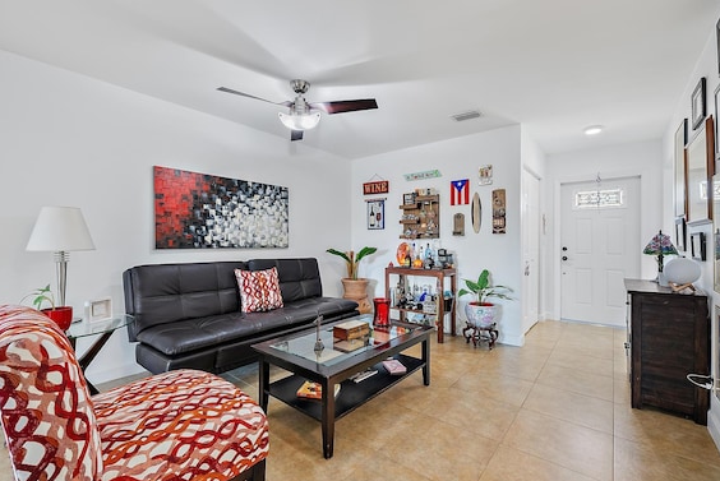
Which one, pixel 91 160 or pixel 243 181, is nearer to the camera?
pixel 91 160

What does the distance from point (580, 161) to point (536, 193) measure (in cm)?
73

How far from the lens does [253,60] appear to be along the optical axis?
2.34m

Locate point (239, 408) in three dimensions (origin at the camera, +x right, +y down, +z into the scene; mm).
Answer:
(-497, 695, 1365)

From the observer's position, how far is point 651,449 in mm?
1805

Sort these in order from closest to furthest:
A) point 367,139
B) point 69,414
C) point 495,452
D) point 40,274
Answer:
1. point 69,414
2. point 495,452
3. point 40,274
4. point 367,139

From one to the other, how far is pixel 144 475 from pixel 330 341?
4.42 ft

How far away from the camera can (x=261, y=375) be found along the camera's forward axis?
2125mm

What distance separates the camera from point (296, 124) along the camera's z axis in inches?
103

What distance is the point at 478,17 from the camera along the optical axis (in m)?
1.96

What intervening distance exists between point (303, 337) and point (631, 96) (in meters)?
3.38

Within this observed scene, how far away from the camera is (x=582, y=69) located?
2531mm

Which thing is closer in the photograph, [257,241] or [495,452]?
[495,452]

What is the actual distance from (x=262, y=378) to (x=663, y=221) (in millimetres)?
4605

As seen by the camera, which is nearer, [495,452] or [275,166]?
[495,452]

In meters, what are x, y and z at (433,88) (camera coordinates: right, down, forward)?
(0.60, -1.24, 2.85)

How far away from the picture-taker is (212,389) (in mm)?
1468

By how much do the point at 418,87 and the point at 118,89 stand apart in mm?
2460

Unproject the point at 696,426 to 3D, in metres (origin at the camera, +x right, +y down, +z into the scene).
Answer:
(2.01, 1.12, 2.02)

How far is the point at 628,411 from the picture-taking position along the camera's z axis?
2210 millimetres

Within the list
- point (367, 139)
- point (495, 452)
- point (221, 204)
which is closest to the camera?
point (495, 452)

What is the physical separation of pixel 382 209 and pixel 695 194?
3.15 m

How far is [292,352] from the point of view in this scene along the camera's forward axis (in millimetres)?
2047
